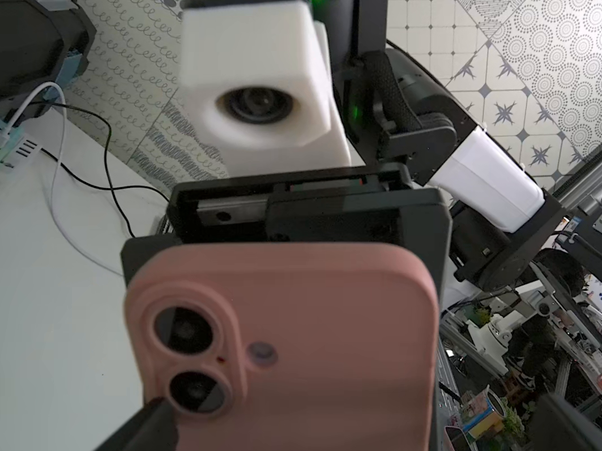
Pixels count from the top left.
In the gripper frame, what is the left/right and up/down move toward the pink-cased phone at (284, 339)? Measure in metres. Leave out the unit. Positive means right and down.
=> -0.016, -0.021
